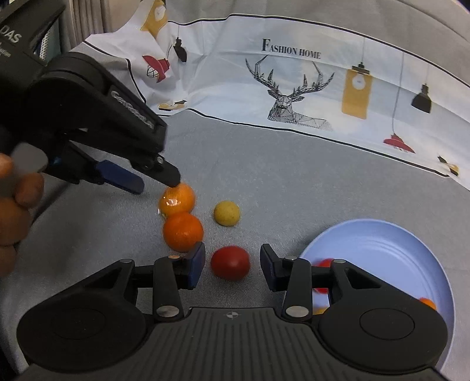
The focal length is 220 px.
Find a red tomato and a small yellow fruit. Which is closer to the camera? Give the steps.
Red tomato: at (231, 261), depth ≈ 17.4 cm
Small yellow fruit: at (227, 210), depth ≈ 21.4 cm
Depths: 17.4 < 21.4
Answer: red tomato
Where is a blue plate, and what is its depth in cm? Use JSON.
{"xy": [384, 249], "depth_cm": 18.7}
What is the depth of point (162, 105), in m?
0.424
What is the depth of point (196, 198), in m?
0.246
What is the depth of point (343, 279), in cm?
7.2
